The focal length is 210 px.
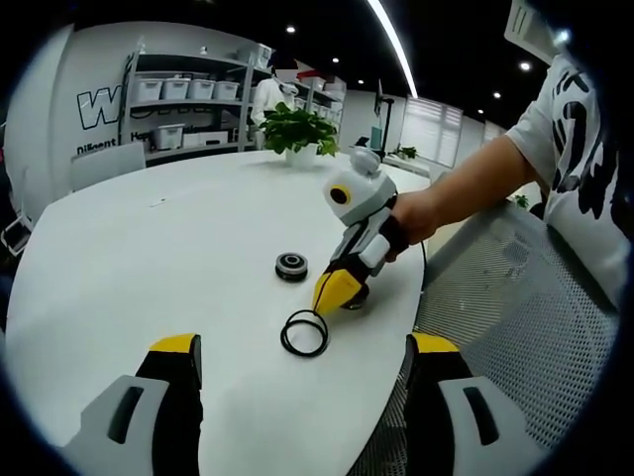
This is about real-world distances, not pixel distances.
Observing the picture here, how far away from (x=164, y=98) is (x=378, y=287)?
2.312 metres

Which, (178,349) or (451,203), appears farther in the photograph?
(451,203)

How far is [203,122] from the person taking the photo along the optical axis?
2264mm

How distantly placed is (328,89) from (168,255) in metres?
4.623

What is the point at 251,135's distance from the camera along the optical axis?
2.576 metres

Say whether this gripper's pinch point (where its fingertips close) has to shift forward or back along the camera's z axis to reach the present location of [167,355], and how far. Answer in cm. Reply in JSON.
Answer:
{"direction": "back", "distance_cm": 4.5}

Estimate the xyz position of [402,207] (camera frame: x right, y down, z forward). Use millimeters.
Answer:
(111, -40, 235)

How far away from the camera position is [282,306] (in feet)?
0.739

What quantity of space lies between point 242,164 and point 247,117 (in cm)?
202.5

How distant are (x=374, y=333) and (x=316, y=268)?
4.98 inches

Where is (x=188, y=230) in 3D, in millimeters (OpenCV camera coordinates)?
(-222, -19, 334)

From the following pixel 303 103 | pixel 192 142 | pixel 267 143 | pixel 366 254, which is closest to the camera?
pixel 366 254

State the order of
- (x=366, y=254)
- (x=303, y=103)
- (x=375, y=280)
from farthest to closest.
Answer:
(x=303, y=103) → (x=375, y=280) → (x=366, y=254)

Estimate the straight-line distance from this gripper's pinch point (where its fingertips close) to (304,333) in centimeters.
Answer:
9.0

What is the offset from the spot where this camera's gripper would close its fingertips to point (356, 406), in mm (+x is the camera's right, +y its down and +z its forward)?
(34, 80, 17)

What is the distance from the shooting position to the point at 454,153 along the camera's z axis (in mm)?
3960

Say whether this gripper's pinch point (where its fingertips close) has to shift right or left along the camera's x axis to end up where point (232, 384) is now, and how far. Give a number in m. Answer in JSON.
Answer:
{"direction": "left", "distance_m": 0.069}

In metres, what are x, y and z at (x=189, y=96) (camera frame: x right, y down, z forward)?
(-1.262, -1.501, 1.521)

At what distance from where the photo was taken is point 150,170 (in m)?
0.743

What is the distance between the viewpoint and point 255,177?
0.699 metres

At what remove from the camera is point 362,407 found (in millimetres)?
132

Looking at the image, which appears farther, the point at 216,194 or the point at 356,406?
the point at 216,194

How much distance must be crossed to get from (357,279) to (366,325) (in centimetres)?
6.4

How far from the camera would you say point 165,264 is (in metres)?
0.247

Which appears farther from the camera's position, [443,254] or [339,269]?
[443,254]

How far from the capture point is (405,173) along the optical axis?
1.507 metres

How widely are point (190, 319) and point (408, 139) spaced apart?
559.3 centimetres
